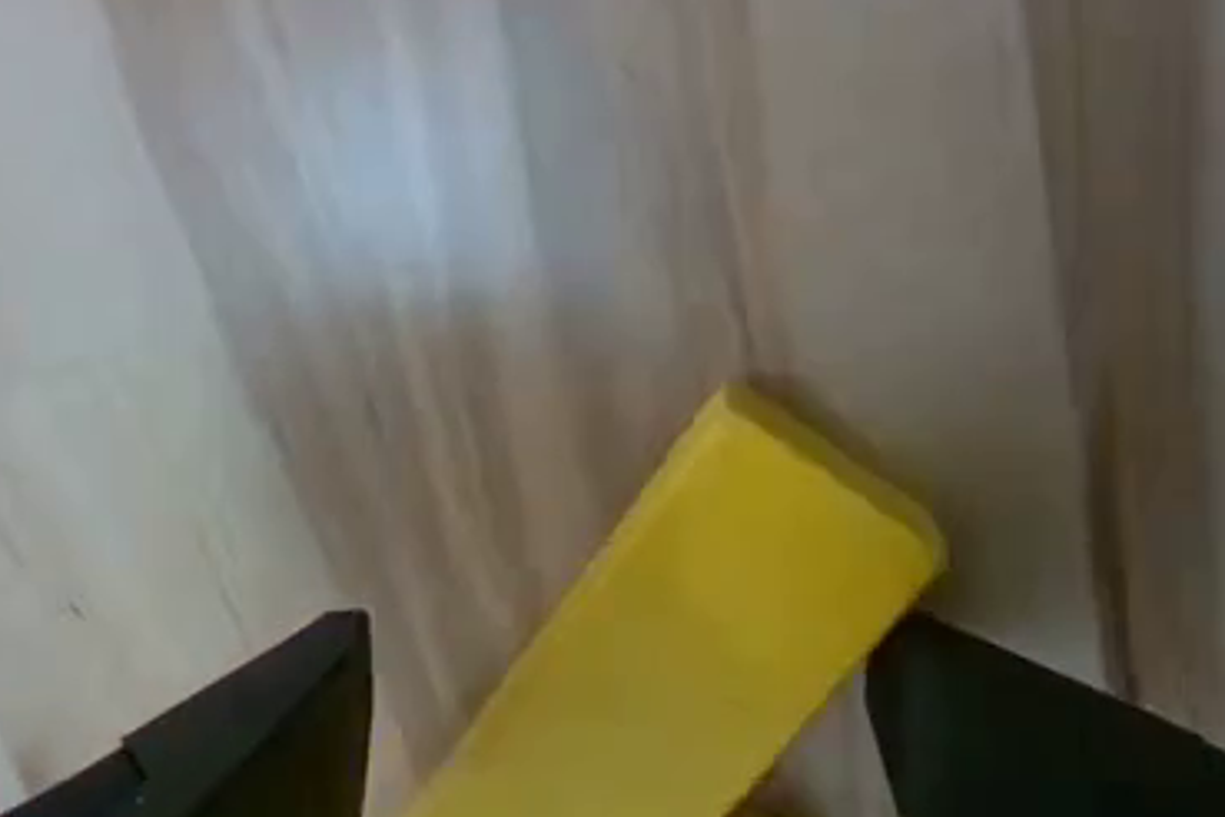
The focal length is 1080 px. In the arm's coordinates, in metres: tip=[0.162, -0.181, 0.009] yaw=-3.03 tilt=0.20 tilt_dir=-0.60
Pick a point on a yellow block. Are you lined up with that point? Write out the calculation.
Yellow block: pixel (658, 692)
Going straight down, the gripper lands at: (617, 672)
Offset right in the picture: about 0.004 m
Offset up in the picture: about 0.000 m
Picture right, in the arm's axes = (cos(yaw), sin(yaw)) = (cos(-3.03), sin(-3.03)) = (-0.994, -0.111)
Picture up, in the arm's axes = (-sin(yaw), cos(yaw)) = (0.111, -0.994)
Move = offset right * picture right + offset up * picture up = 0.004 * (-0.994, -0.111) + 0.000 * (0.111, -0.994) = (-0.004, 0.000) m
New position = tip + move = (0.162, -0.181) + (-0.004, 0.000) = (0.158, -0.181) m
Length of the move = sqrt((-0.004)^2 + 0.000^2) = 0.004 m
Lined up (within 0.02 m)? 0.004 < 0.02, so yes
